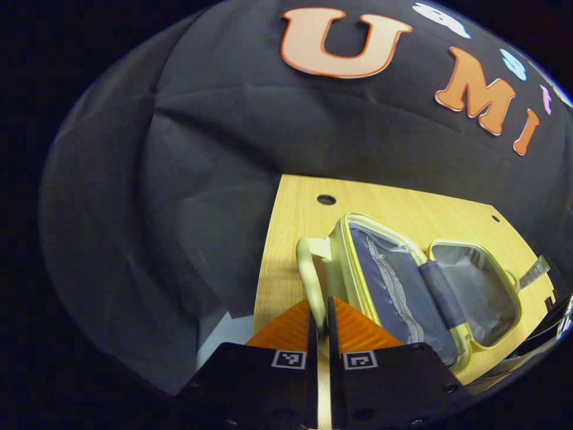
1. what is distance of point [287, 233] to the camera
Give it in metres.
0.396 metres.
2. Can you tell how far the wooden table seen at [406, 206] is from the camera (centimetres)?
54.0 centimetres.
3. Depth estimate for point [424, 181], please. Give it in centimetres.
57.9 centimetres.
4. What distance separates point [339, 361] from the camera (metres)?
0.061 metres.
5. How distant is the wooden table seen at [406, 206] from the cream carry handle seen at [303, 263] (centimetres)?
55.3 centimetres.
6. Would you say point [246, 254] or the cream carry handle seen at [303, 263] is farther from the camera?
Point [246, 254].
